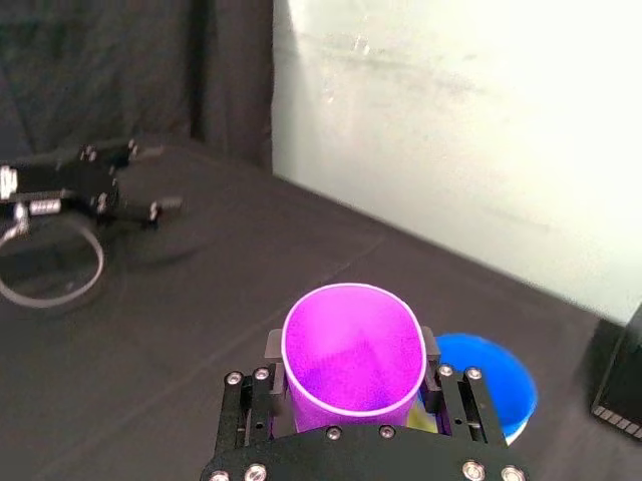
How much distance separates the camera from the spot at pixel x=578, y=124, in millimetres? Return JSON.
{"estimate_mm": 578}
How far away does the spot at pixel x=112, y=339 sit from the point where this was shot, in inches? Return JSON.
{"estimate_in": 14}
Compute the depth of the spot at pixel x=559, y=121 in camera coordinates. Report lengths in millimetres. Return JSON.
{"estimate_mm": 593}
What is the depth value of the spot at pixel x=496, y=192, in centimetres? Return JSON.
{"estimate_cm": 70}
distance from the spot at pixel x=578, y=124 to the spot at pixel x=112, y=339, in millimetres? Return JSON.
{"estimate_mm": 661}
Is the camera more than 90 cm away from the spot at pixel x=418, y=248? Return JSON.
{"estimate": false}
